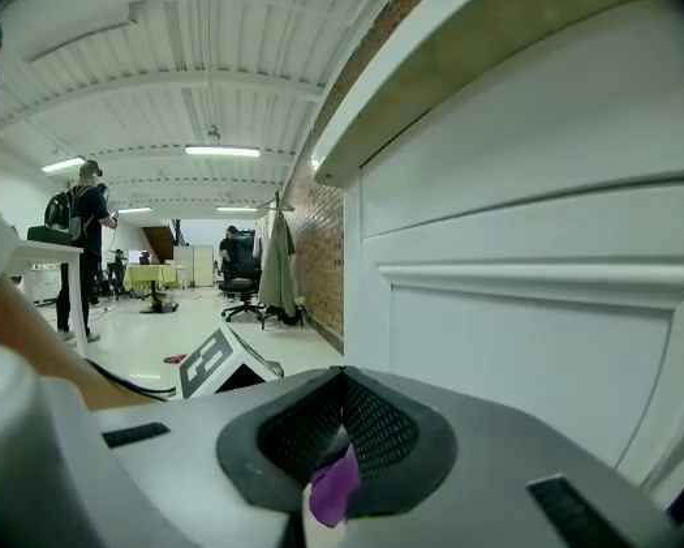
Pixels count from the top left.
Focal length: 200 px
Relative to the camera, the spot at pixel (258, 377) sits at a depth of 12 centimeters.
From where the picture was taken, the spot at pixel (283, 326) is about 220 centimeters away.
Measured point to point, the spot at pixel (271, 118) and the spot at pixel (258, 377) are 343 centimeters apart.
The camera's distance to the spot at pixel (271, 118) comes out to 238 centimeters.
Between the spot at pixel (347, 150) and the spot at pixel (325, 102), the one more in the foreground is the spot at pixel (347, 150).
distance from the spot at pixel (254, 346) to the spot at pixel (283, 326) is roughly 64 centimeters
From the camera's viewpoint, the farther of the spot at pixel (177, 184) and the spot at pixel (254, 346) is the spot at pixel (177, 184).
